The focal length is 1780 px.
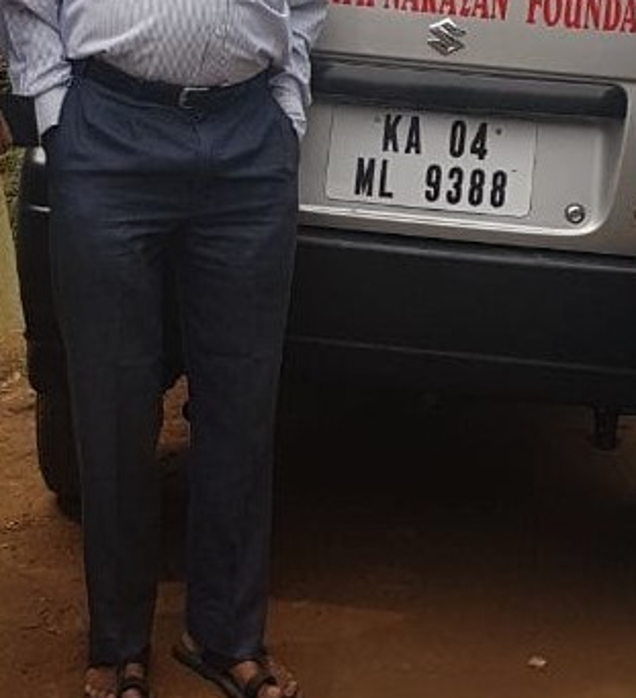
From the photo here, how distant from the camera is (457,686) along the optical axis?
348 cm

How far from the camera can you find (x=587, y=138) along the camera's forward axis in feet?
10.9

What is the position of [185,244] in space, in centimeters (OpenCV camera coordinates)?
(-24, -19, 316)

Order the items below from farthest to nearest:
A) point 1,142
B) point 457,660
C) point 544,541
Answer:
point 544,541 > point 457,660 > point 1,142

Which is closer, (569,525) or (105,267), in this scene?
(105,267)

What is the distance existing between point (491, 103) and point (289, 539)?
136 cm

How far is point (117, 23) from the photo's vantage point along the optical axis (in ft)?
9.65

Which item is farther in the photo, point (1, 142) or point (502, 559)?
point (502, 559)

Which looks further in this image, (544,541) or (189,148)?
(544,541)

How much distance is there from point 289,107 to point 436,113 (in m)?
0.34

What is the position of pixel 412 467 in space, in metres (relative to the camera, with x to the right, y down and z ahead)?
(0.25, 0.32, 4.82)

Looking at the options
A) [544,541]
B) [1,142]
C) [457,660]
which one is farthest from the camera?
[544,541]

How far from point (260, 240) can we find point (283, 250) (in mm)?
58

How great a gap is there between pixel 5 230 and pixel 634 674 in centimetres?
154

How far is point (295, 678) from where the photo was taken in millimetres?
3482

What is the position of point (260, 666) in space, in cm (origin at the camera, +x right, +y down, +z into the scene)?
(-11, 59, 340)

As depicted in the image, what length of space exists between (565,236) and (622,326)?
20 centimetres

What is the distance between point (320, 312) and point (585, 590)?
3.44ft

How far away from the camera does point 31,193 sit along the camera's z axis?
3358 millimetres

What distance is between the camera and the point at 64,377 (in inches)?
145

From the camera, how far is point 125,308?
311cm

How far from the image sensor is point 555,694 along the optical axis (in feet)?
11.4

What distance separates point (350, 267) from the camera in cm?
336
